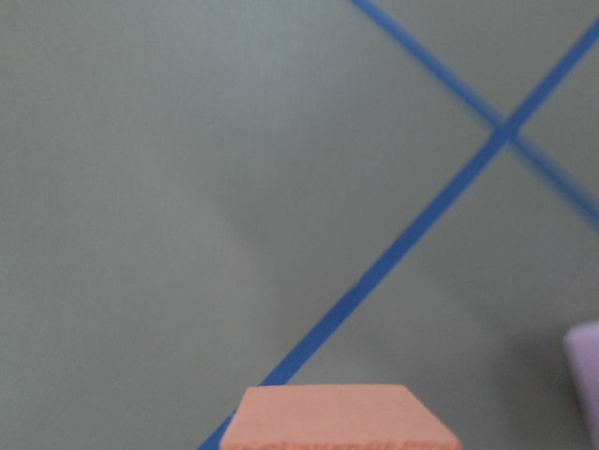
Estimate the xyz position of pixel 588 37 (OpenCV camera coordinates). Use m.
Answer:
(0.186, -0.122, 0.278)

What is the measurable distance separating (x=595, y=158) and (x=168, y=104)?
0.848 feet

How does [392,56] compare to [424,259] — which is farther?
[392,56]

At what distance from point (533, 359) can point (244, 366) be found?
0.156 m

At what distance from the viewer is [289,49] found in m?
0.269

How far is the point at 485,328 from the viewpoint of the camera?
9.39 inches

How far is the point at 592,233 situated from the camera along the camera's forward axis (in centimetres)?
25.2

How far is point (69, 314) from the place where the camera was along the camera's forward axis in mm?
231

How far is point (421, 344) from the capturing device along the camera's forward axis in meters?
0.235

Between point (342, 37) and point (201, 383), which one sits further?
point (342, 37)

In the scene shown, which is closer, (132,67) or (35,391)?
(35,391)

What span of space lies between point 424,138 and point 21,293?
24.2 centimetres

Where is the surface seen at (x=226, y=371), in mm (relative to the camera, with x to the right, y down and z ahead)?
(-39, 76, 229)

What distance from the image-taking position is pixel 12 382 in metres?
0.223

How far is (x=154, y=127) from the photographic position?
0.837 ft

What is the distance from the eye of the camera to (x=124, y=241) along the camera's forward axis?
0.240 metres

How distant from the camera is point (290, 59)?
0.878ft

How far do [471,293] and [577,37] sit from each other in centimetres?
18.3

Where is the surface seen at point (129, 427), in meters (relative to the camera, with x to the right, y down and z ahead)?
(-0.087, 0.102, 0.221)

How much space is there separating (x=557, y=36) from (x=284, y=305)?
9.57 inches

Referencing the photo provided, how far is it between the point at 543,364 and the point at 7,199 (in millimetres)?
309
